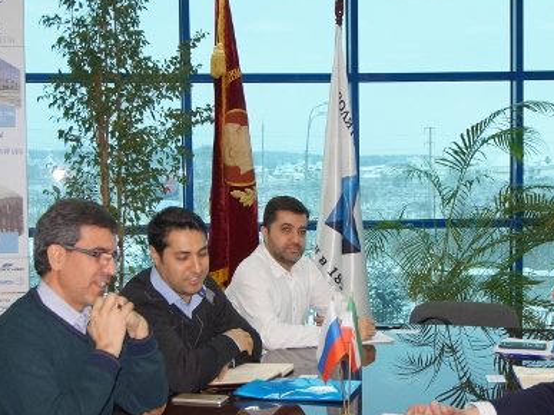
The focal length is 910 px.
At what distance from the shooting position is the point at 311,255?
644 centimetres

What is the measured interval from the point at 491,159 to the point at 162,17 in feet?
8.96

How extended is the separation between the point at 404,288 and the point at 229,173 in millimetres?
1533

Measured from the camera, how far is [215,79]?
244 inches

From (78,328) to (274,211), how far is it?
6.69ft

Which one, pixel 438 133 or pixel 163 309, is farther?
pixel 438 133

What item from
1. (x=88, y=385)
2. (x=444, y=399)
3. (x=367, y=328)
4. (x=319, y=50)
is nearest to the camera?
(x=88, y=385)

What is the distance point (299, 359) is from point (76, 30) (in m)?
3.11

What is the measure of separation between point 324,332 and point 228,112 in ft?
11.8

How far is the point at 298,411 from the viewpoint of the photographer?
2.53 m

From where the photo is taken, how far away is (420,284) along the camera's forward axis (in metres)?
6.36

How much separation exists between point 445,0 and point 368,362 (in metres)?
4.40

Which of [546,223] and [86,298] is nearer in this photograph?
[86,298]

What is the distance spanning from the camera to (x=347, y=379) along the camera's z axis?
267 cm

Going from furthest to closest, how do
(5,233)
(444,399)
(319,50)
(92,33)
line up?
(319,50) → (92,33) → (5,233) → (444,399)

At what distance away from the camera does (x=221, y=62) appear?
233 inches

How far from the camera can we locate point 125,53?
5.63 m

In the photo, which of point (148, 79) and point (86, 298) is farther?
point (148, 79)

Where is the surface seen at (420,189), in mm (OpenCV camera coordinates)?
(1123, -139, 7113)

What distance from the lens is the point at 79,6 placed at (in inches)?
225

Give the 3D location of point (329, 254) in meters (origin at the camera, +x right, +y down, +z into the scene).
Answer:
(0.36, 0.32, 6.15)

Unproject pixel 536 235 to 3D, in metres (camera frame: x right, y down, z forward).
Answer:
(1.69, 0.18, 5.90)

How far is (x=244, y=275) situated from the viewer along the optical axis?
4.12 metres
